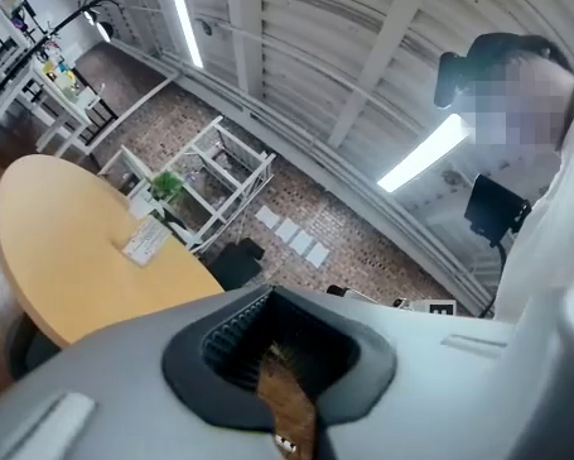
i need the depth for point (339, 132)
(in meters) 2.17 m
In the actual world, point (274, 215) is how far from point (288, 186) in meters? 0.51 m
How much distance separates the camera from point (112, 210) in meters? 0.61 m
